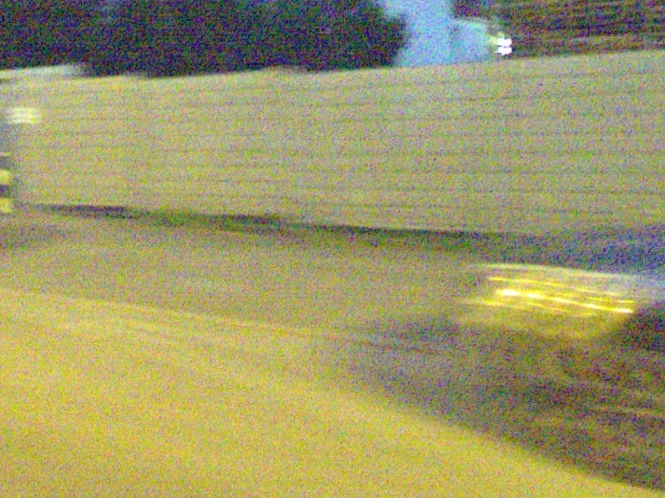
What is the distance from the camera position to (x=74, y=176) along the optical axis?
14137mm

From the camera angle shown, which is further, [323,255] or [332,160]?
[332,160]

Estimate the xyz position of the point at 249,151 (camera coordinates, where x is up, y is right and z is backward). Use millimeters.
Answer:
(1231, -1072, -12669)

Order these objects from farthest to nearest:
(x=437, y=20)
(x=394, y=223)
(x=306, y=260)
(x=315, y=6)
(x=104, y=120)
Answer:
(x=437, y=20), (x=315, y=6), (x=104, y=120), (x=394, y=223), (x=306, y=260)

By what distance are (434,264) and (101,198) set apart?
6.77 m

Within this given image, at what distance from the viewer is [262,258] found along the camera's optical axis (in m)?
9.19

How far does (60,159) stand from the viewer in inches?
560

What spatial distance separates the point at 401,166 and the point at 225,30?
2270 centimetres

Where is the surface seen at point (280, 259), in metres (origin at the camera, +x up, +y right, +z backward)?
(-0.11, -0.50, -9.24)

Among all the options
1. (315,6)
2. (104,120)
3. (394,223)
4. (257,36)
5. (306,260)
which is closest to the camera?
(306,260)

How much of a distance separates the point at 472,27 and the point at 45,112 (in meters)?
51.3

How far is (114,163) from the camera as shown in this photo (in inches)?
541

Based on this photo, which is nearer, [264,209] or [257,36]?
[264,209]

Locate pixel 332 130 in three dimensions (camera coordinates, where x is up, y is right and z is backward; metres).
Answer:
(1.42, 0.00, -12.10)

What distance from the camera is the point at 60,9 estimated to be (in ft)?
84.4

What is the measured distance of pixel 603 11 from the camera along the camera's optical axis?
18.3 metres

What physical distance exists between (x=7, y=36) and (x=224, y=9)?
10.9 m

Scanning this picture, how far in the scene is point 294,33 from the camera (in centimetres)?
3739

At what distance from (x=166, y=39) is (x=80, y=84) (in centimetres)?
1888

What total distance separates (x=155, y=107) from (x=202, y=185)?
131 cm

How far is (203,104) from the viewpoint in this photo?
1290 centimetres

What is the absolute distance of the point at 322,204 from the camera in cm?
1230

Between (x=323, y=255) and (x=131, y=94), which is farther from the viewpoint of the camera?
(x=131, y=94)
